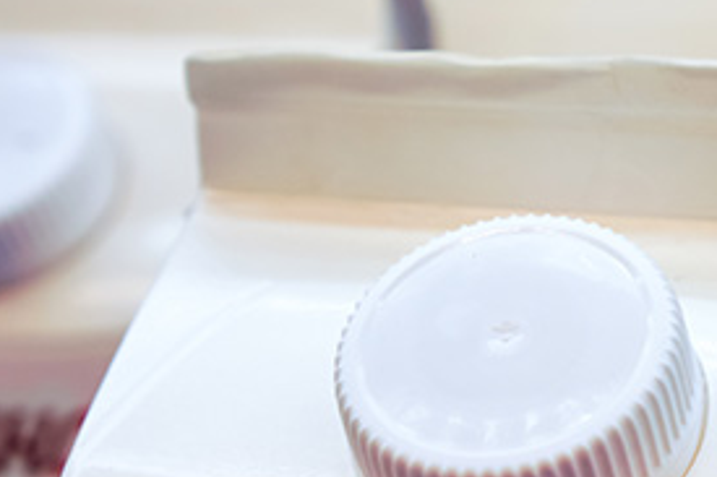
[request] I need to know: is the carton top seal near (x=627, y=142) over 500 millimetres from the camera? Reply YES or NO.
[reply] NO
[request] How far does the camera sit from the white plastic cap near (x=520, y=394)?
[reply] 183 millimetres
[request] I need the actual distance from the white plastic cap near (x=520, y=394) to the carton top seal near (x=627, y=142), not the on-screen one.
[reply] 31 millimetres
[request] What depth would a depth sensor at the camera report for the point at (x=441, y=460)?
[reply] 179 millimetres
